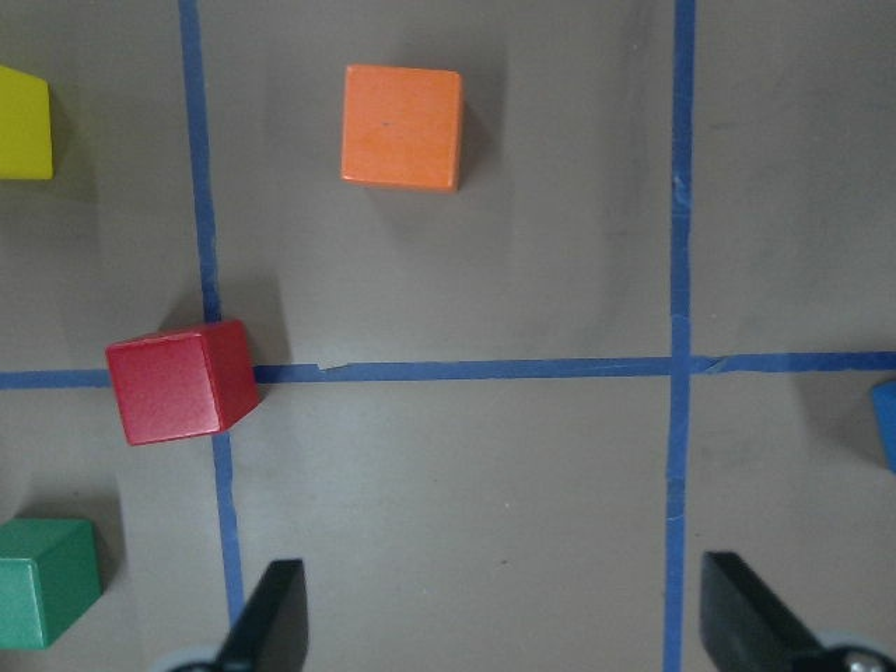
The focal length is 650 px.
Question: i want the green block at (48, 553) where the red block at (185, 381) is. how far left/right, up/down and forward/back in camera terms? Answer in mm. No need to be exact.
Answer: right by 83 mm; up by 90 mm; back by 29 mm

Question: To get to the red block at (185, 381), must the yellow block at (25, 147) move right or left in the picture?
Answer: right

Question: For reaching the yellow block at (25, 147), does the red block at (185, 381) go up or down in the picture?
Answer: up

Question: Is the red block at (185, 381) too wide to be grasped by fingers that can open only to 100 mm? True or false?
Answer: false

